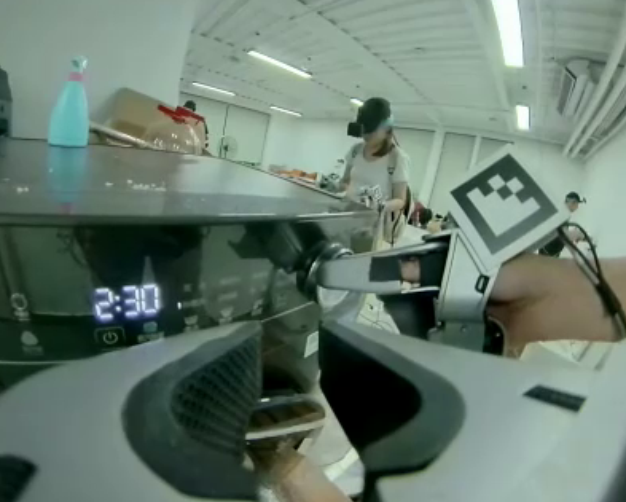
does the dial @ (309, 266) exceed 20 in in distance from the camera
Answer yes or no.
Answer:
no
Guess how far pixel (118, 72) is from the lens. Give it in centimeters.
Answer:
86.7
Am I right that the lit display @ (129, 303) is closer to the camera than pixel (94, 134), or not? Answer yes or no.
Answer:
yes
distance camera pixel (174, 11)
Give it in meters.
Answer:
0.889
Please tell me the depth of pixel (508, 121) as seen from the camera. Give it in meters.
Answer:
3.515
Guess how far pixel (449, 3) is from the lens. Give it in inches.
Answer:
53.2
